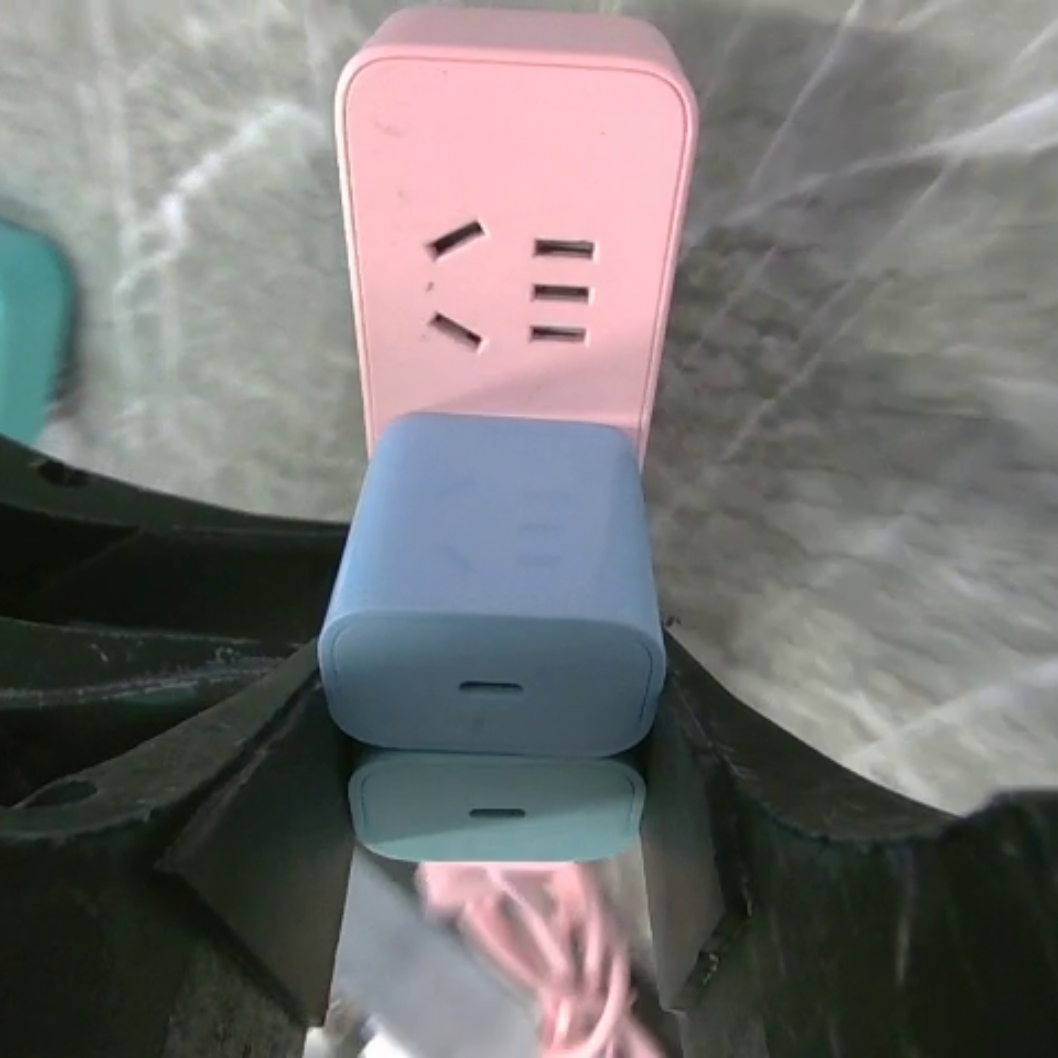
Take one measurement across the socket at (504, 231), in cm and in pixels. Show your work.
Physical size ≈ 4.3 cm
Opposite edges: (346, 228), (676, 236)
Size in pixels = sqrt((676 - 346)^2 + (236 - 228)^2) = 330 px
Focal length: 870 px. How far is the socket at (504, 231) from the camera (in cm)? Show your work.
Depth = focal length * physical size / size in pixels = 870 * 4.3 / 330 = 11.3 cm
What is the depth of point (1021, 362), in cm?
14.0
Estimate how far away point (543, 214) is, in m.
0.110
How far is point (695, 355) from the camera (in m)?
0.179
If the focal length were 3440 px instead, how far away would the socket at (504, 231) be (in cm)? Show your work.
Depth = focal length * physical size / size in pixels = 3440 * 4.3 / 330 = 44.8 cm
